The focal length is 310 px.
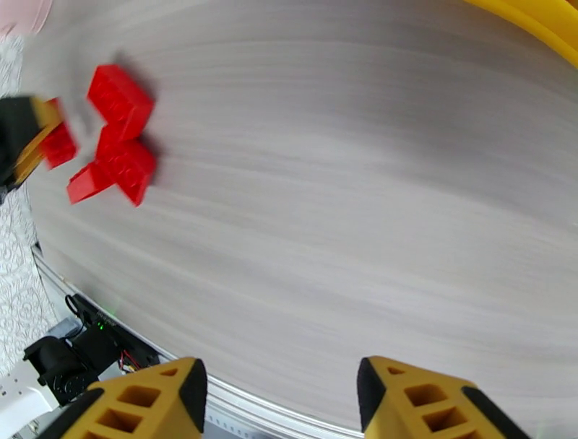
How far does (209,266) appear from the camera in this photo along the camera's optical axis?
0.737 ft

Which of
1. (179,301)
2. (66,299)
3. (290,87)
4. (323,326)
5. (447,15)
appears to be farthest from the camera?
(66,299)

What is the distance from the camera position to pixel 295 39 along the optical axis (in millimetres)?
141

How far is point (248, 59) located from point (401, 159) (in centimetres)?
10.1

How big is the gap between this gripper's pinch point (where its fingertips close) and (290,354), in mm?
146

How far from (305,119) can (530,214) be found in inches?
5.34

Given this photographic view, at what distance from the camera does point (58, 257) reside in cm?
37.8

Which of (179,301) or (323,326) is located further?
(179,301)

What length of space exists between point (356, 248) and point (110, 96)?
20.1 centimetres

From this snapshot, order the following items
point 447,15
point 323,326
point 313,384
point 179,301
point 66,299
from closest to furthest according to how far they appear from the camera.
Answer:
point 447,15, point 323,326, point 313,384, point 179,301, point 66,299

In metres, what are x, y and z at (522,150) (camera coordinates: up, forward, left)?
(0.037, 0.114, -0.119)

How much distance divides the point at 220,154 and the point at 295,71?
2.77 inches

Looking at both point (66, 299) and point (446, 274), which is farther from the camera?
point (66, 299)

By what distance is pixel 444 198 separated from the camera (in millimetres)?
142

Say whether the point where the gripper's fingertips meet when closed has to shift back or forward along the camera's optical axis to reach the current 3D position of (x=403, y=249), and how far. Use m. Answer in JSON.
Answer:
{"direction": "forward", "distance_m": 0.071}

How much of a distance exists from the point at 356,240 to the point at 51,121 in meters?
0.252

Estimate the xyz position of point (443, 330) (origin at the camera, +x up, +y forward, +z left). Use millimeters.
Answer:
(-68, 166, -100)

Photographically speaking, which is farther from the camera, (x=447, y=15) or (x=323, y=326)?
(x=323, y=326)

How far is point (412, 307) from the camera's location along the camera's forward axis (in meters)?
0.170

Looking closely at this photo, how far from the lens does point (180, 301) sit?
10.18 inches

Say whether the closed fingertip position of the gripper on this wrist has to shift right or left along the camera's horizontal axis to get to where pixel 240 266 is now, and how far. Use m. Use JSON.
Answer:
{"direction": "left", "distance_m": 0.035}

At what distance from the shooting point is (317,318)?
0.202m

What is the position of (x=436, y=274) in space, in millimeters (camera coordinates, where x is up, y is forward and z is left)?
(-29, 157, -85)

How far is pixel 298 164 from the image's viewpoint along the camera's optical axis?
16.8 centimetres

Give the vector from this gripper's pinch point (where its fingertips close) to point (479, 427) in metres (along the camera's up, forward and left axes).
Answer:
(0.004, -0.046, -0.040)

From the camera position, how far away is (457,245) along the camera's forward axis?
0.480ft

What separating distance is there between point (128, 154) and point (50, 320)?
0.616 metres
